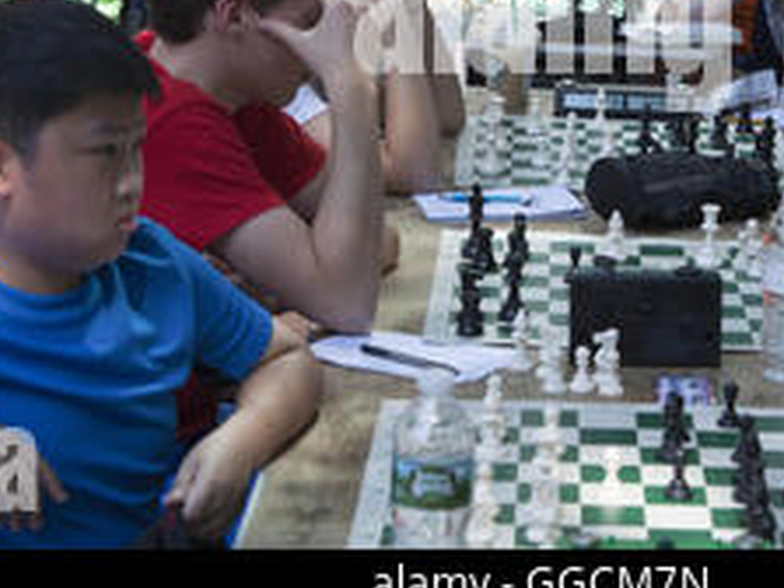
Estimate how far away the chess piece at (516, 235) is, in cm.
296.3
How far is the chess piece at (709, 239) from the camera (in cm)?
311.9
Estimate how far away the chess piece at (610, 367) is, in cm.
243.9
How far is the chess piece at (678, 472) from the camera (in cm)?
214.5
